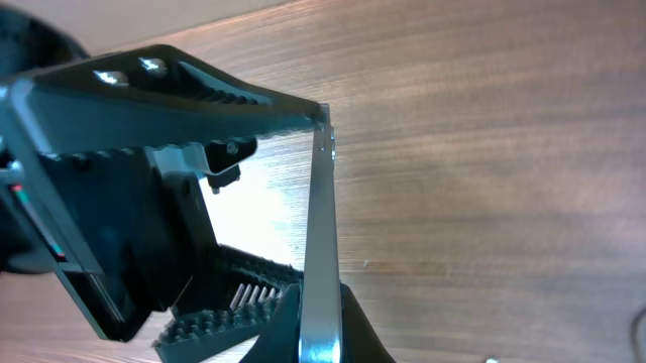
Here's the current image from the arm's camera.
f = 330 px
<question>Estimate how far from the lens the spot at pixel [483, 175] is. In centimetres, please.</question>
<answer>35.4</answer>
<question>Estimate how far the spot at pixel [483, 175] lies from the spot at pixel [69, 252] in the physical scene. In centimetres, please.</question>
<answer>36.0</answer>
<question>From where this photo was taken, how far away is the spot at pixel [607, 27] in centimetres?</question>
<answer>34.8</answer>
